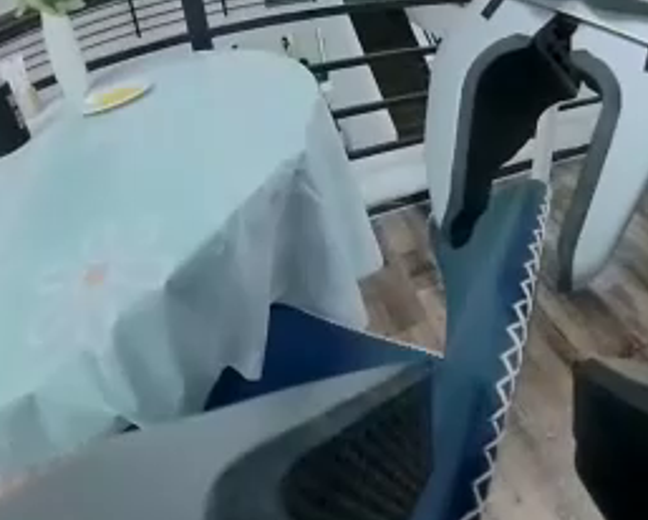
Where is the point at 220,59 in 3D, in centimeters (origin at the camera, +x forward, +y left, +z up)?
(81.4, 25.1, 41.6)

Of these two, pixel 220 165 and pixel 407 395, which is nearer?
pixel 407 395

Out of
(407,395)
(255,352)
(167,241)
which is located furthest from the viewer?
(255,352)

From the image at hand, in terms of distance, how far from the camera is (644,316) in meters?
0.866

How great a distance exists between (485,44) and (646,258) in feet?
4.362

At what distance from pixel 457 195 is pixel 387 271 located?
1143 millimetres

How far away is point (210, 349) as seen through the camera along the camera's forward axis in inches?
14.49

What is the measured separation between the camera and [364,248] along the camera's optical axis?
74.7 centimetres

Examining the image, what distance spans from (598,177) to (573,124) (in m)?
1.850

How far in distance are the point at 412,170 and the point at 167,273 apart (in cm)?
132.3

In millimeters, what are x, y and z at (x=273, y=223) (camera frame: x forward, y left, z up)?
(415, 52, 36)

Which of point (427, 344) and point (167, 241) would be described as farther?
point (427, 344)

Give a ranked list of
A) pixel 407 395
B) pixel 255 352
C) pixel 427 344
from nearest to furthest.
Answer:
pixel 407 395
pixel 255 352
pixel 427 344

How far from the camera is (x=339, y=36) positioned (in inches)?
161.96

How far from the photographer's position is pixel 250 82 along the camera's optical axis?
2.115 feet

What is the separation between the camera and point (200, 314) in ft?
1.163

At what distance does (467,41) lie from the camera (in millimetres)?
135

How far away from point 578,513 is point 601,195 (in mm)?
904

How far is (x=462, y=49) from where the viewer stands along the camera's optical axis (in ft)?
0.450

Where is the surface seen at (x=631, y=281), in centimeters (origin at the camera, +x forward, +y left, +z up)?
(95.5, -95.2, -11.4)

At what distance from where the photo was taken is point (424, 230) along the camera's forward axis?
1.369 m

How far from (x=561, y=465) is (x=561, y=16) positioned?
0.954 meters
